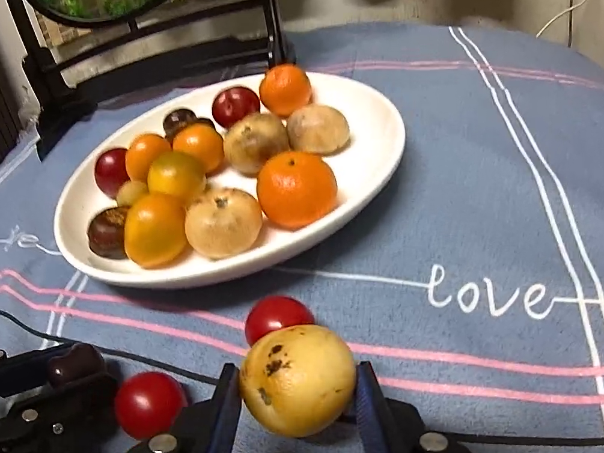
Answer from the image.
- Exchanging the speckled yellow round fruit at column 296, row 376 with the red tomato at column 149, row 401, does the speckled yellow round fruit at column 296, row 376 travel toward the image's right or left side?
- Left
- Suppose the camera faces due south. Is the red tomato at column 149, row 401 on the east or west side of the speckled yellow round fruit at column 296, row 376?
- East
